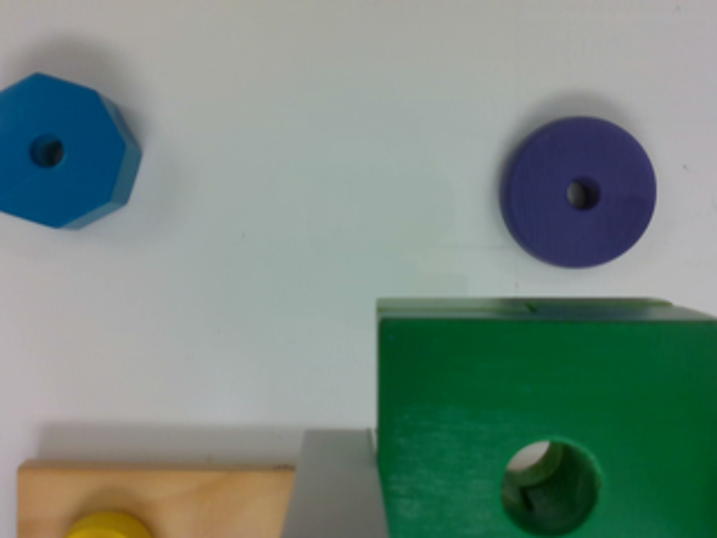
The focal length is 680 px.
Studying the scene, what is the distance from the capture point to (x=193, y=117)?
14.13 inches

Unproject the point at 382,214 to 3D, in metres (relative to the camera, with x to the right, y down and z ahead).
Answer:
(0.012, -0.028, 0.364)

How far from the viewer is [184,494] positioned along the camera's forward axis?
0.344 m

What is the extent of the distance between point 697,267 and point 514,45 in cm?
15.3

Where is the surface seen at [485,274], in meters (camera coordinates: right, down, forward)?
(0.067, 0.004, 0.366)

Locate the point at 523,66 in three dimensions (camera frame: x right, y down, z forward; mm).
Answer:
(86, -106, 363)

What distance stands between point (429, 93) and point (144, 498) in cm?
25.2

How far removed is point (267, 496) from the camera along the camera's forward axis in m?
0.346

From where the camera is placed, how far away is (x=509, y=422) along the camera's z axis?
11.3cm

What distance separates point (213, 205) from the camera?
1.183 ft

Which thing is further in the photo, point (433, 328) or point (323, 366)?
point (323, 366)

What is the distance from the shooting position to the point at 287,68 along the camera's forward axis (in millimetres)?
360

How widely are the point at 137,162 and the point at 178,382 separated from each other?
11.6 cm

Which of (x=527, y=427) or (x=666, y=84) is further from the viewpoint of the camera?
(x=666, y=84)

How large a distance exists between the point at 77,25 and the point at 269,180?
0.125 metres

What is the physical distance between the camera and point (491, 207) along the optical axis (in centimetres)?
36.5

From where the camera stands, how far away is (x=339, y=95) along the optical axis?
1.184 feet

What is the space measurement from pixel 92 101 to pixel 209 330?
126mm

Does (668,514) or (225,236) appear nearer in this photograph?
(668,514)

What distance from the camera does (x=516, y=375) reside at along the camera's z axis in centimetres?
11.2

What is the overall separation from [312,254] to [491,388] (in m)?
0.256
